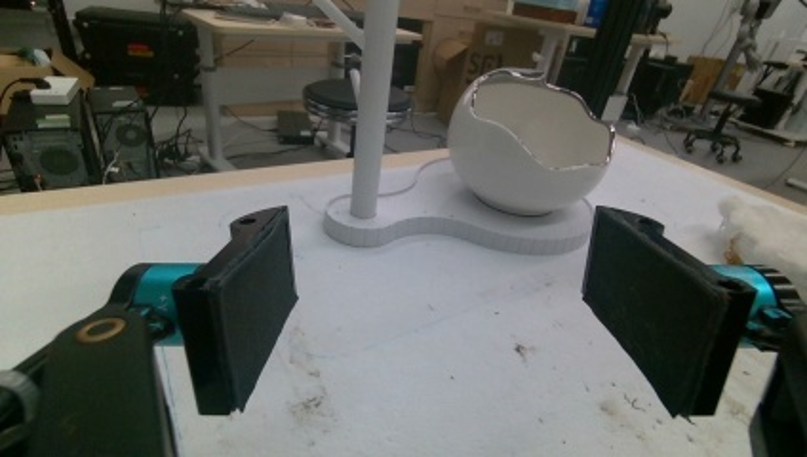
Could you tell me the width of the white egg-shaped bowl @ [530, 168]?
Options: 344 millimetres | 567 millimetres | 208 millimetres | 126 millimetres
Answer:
126 millimetres
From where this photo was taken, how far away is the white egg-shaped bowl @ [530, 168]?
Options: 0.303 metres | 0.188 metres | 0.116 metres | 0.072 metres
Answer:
0.303 metres
